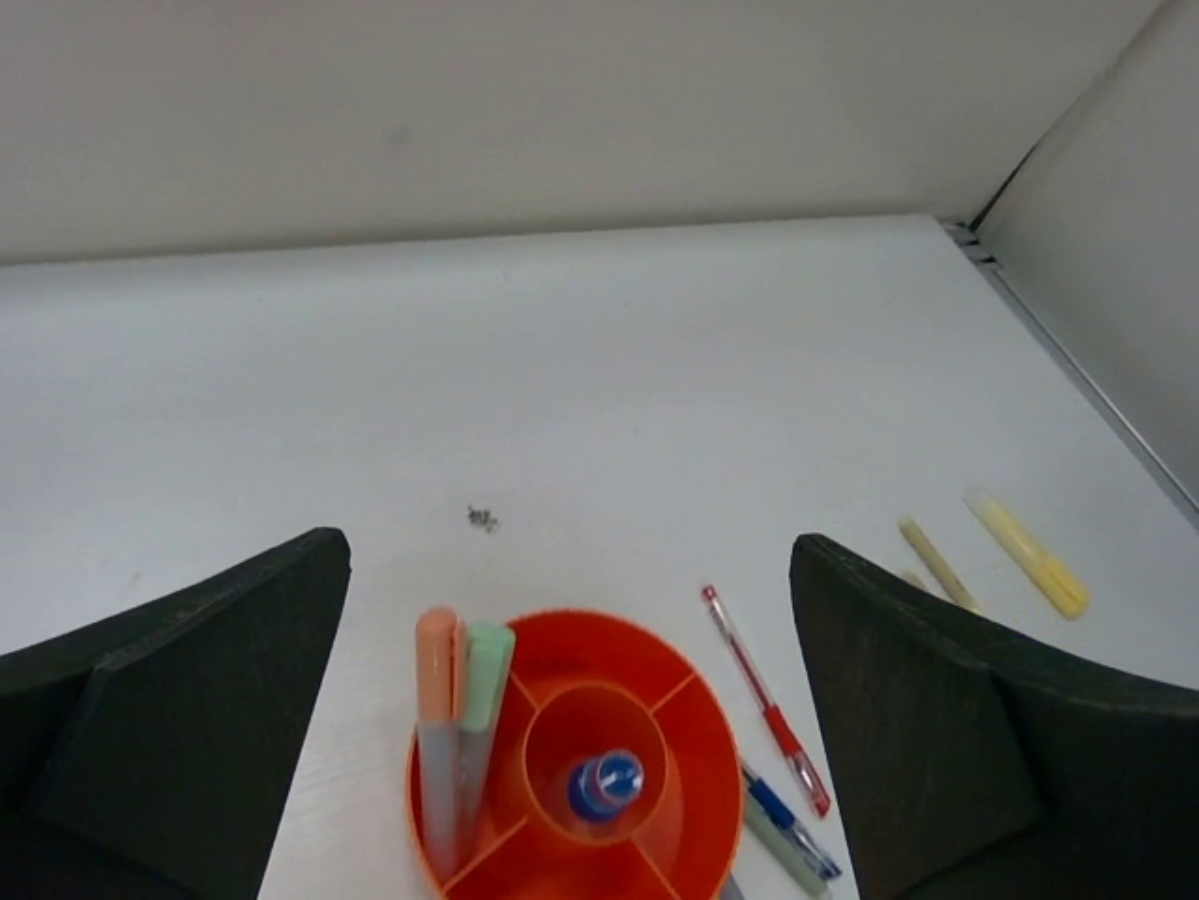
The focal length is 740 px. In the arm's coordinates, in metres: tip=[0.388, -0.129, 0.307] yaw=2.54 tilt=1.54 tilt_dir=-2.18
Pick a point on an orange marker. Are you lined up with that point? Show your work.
Orange marker: at (437, 732)
Where the gripper would land if lowered vertically: (457, 781)
Offset right in the picture ≈ -0.012 m
Offset up in the picture ≈ 0.015 m
Picture right, in the arm's axes = (cos(yaw), sin(yaw)) = (cos(2.54), sin(2.54)) = (-0.824, 0.566)
Picture up, in the arm's axes = (-sin(yaw), cos(yaw)) = (-0.566, -0.824)
Move = offset right * picture right + offset up * picture up = -0.012 * (-0.824, 0.566) + 0.015 * (-0.566, -0.824) = (0.001, -0.019) m
New position = tip + move = (0.388, -0.129) + (0.001, -0.019) = (0.389, -0.148) m
Distance to move = sqrt(0.001^2 + (-0.019)^2) = 0.019 m
Lined up (within 0.02 m)? 0.019 < 0.02, so yes
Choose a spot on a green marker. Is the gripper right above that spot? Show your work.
Green marker: at (484, 704)
Where the gripper would land if lowered vertically: (457, 781)
Offset right in the picture ≈ 0.007 m
Offset up in the picture ≈ 0.030 m
Picture right, in the arm's axes = (cos(yaw), sin(yaw)) = (cos(2.54), sin(2.54)) = (-0.824, 0.566)
Picture up, in the arm's axes = (-sin(yaw), cos(yaw)) = (-0.566, -0.824)
Move = offset right * picture right + offset up * picture up = 0.007 * (-0.824, 0.566) + 0.030 * (-0.566, -0.824) = (-0.023, -0.021) m
New position = tip + move = (0.388, -0.129) + (-0.023, -0.021) = (0.365, -0.150) m
Distance to move = sqrt((-0.023)^2 + (-0.021)^2) = 0.031 m
Lined up (within 0.02 m)? 0.031 >= 0.02, so no
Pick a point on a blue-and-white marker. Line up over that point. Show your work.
Blue-and-white marker: at (604, 786)
Where the gripper would land if lowered vertically: (457, 781)
Offset right in the picture ≈ 0.046 m
Offset up in the picture ≈ -0.012 m
Picture right, in the arm's axes = (cos(yaw), sin(yaw)) = (cos(2.54), sin(2.54)) = (-0.824, 0.566)
Picture up, in the arm's axes = (-sin(yaw), cos(yaw)) = (-0.566, -0.824)
Move = offset right * picture right + offset up * picture up = 0.046 * (-0.824, 0.566) + (-0.012) * (-0.566, -0.824) = (-0.031, 0.036) m
New position = tip + move = (0.388, -0.129) + (-0.031, 0.036) = (0.357, -0.093) m
Distance to move = sqrt((-0.031)^2 + 0.036^2) = 0.048 m
Lined up to begin with (within 0.02 m)? 0.048 >= 0.02, so no
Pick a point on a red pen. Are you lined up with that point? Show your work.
Red pen: at (765, 698)
Where the gripper would land if lowered vertically: (457, 781)
Offset right in the picture ≈ 0.189 m
Offset up in the picture ≈ 0.081 m
Picture right, in the arm's axes = (cos(yaw), sin(yaw)) = (cos(2.54), sin(2.54)) = (-0.824, 0.566)
Picture up, in the arm's axes = (-sin(yaw), cos(yaw)) = (-0.566, -0.824)
Move = offset right * picture right + offset up * picture up = 0.189 * (-0.824, 0.566) + 0.081 * (-0.566, -0.824) = (-0.202, 0.040) m
New position = tip + move = (0.388, -0.129) + (-0.202, 0.040) = (0.186, -0.089) m
Distance to move = sqrt((-0.202)^2 + 0.040^2) = 0.206 m
Lined up (within 0.02 m)? 0.206 >= 0.02, so no
